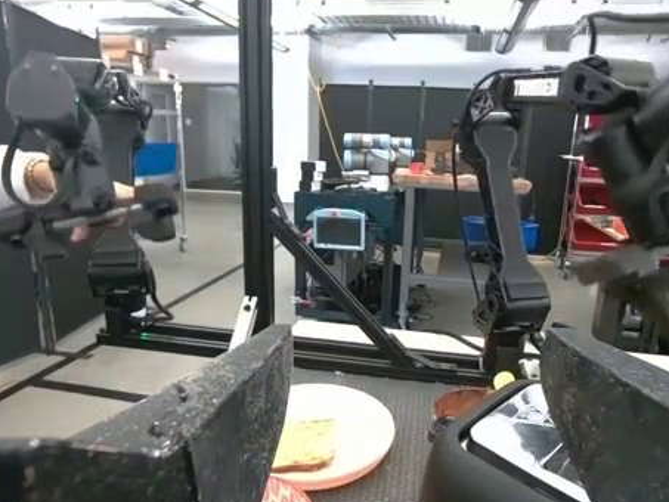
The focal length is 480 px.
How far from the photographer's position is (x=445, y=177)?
2.594 metres

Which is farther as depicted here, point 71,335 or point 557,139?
point 557,139

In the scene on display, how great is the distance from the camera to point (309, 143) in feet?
14.038

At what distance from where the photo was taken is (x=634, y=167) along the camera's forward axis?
1.316ft

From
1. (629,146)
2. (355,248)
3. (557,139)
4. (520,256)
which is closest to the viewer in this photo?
(629,146)

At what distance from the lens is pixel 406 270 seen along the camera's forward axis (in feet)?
8.686

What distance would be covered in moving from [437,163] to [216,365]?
2855mm

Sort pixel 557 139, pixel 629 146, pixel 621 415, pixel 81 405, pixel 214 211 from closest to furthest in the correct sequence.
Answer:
pixel 621 415
pixel 629 146
pixel 81 405
pixel 557 139
pixel 214 211

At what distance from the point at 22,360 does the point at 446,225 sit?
8.136 feet

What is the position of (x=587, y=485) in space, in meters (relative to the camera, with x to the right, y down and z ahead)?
(0.046, 0.043, 0.082)

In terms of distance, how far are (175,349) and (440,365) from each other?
1.299ft

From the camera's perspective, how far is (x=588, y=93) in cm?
44.4

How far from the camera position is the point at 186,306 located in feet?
9.497

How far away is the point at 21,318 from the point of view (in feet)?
7.562

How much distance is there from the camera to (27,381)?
2.149 metres

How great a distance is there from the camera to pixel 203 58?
14.526 feet

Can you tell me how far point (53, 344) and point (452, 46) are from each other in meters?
3.896

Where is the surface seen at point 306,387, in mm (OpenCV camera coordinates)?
(-34, 171, 594)

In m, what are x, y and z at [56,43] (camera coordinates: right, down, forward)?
(-1.325, -0.994, 2.369)

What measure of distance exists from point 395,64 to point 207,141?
1874 millimetres

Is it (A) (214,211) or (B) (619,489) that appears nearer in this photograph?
(B) (619,489)

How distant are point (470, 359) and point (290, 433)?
29.7 centimetres

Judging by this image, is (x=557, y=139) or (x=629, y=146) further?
(x=557, y=139)
